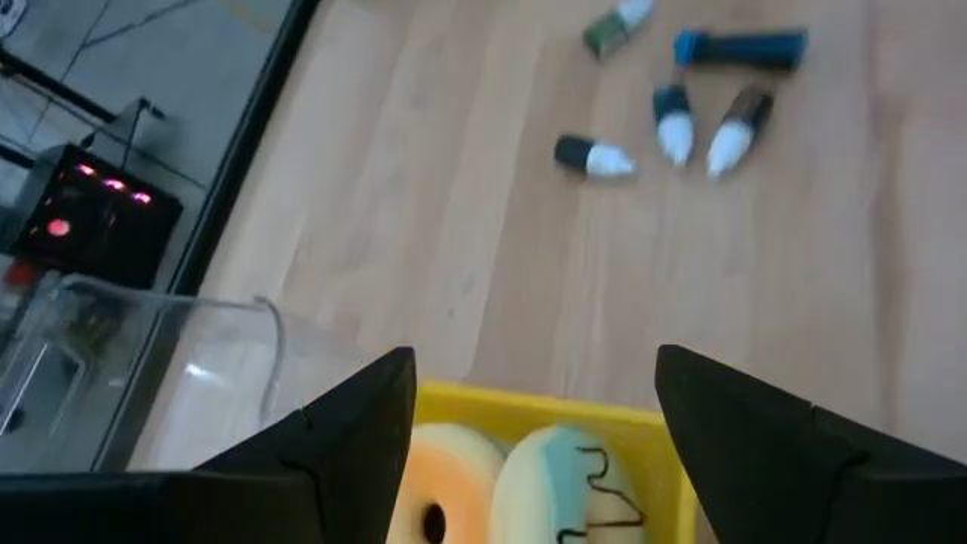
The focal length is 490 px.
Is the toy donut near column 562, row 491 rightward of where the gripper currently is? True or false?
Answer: true
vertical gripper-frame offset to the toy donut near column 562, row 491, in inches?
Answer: 3.1 in down
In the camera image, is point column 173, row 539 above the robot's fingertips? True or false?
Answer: false
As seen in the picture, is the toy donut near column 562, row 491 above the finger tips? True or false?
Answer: false
